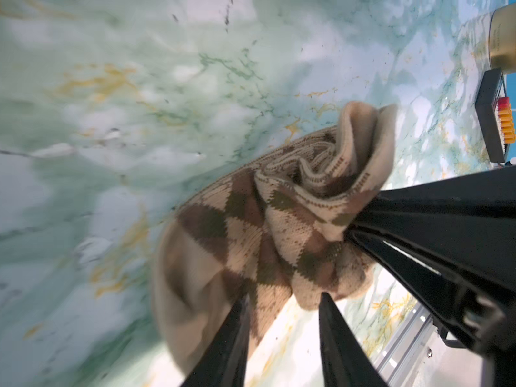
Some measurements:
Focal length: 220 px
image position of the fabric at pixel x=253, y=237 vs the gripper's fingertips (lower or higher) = higher
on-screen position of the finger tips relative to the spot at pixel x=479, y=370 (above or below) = above
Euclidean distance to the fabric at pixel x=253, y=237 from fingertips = 32 mm
